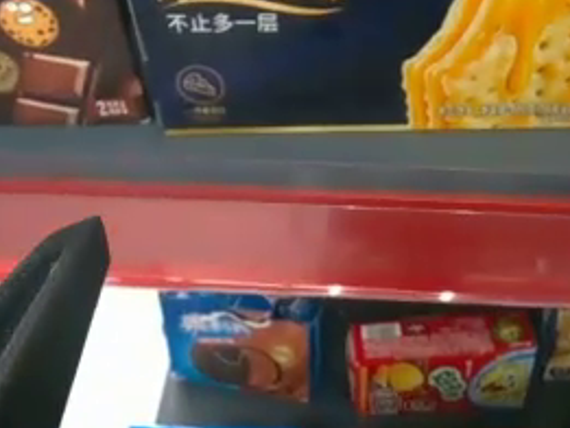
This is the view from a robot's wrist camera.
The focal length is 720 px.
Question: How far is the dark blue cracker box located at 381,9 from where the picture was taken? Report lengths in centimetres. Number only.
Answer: 23

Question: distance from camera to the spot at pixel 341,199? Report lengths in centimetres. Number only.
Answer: 26

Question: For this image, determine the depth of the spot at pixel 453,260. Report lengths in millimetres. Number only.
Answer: 258

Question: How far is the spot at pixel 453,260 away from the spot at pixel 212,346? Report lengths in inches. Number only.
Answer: 15

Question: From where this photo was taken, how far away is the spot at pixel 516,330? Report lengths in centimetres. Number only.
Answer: 55

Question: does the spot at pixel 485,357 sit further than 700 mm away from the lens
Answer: no

